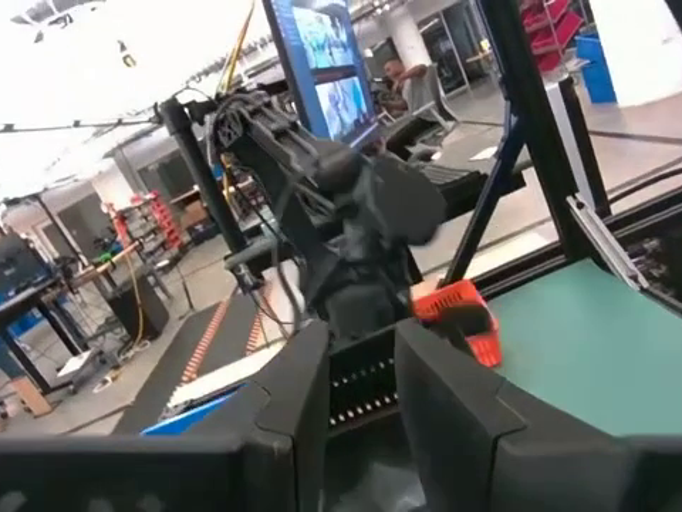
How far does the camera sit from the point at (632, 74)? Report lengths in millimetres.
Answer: 3739 mm.
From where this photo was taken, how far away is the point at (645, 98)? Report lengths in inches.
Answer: 148.8 in.
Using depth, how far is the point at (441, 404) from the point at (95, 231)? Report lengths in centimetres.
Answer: 549.7 cm.
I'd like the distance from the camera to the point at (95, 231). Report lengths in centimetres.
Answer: 486.6 cm.
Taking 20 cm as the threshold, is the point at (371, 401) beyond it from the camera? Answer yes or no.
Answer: Yes.
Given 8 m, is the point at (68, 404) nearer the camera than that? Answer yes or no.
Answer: Yes.
